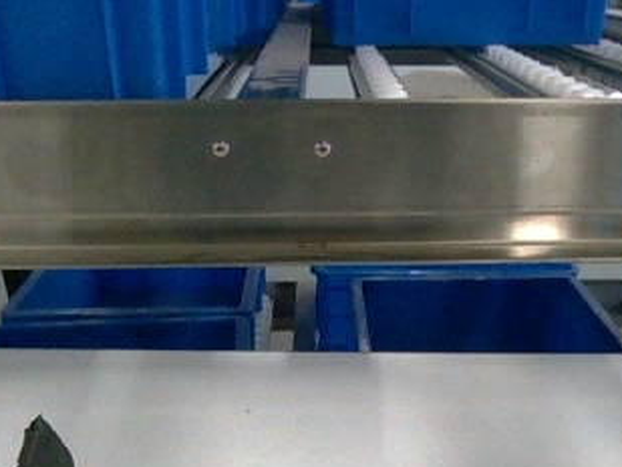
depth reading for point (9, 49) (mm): 460
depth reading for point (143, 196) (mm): 474
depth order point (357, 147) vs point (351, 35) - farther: point (351, 35)
